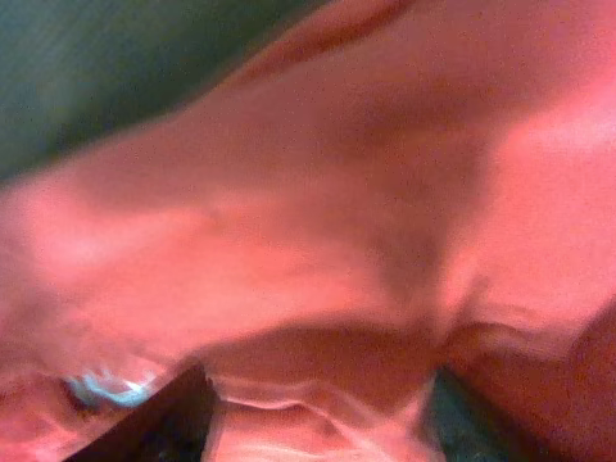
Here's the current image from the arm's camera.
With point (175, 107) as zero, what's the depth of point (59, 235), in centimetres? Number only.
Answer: 6.8
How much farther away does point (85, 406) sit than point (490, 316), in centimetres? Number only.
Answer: 16.0
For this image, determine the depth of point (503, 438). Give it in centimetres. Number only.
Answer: 6.4
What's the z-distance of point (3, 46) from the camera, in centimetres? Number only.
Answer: 17.7
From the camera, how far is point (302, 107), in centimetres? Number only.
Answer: 11.6
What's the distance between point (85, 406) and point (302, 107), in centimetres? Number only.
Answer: 25.6
